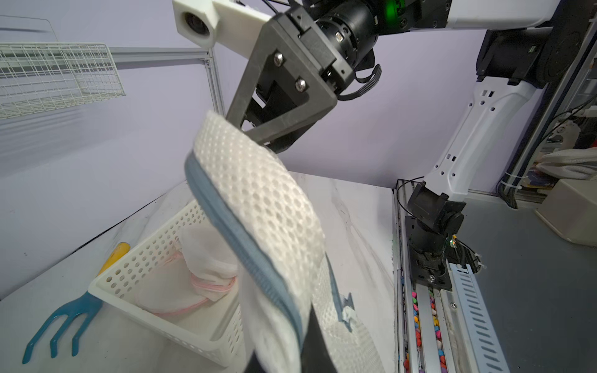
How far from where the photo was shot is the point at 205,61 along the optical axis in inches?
30.43

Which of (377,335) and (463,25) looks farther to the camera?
(377,335)

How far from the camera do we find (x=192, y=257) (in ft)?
1.223

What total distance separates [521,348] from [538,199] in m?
0.530

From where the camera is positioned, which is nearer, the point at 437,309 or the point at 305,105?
the point at 305,105

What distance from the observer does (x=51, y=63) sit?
16.08 inches

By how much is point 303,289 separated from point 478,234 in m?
0.662

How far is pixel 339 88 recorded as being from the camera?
0.156m

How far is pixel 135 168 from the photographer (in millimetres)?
603

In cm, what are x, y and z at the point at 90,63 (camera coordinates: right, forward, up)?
(-46.2, 47.4, 25.5)

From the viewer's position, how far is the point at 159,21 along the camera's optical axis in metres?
0.596

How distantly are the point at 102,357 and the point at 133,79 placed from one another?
1.922 ft

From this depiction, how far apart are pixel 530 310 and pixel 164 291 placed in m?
0.664

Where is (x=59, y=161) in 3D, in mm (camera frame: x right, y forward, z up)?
(-508, 452, 45)

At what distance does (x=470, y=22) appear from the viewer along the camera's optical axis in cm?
22.9

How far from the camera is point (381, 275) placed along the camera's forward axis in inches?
17.33

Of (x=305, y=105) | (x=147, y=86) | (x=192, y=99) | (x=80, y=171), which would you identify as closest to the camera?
(x=305, y=105)

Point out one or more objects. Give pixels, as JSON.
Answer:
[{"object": "close bag", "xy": [258, 200]}]
